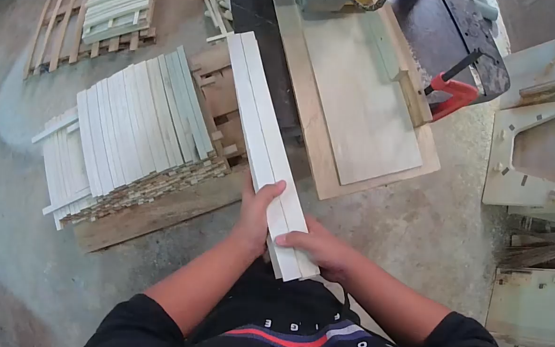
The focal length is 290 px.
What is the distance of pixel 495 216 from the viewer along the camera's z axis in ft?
4.244

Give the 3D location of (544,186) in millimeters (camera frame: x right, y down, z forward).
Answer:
(1286, 104, 968)

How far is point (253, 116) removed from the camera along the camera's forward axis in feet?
1.482

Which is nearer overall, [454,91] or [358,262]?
[358,262]

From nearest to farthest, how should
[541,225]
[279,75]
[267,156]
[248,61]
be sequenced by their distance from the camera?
[267,156]
[248,61]
[279,75]
[541,225]

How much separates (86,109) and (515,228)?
2204mm

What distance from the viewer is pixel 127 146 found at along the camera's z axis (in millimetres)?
908

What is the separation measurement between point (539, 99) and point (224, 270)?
66.86 inches

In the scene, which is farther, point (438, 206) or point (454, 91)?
point (438, 206)

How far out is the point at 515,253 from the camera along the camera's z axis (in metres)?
1.176

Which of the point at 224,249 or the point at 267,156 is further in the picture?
the point at 267,156

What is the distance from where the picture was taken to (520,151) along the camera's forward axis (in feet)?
3.794

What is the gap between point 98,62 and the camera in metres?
1.330

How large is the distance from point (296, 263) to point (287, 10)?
0.519 metres

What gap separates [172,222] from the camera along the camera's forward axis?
3.802 feet

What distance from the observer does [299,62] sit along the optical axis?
1.833 ft

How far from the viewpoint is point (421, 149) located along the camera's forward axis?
54.4cm

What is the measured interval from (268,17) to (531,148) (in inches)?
57.83

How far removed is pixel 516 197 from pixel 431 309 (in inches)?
48.68

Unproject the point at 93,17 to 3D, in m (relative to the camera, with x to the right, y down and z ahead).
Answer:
(-1.018, -0.795, 1.164)

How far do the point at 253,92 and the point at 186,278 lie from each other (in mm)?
302

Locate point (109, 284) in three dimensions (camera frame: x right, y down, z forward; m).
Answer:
(-0.834, 0.556, 1.189)

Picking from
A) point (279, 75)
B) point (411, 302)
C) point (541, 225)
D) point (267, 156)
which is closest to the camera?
point (411, 302)
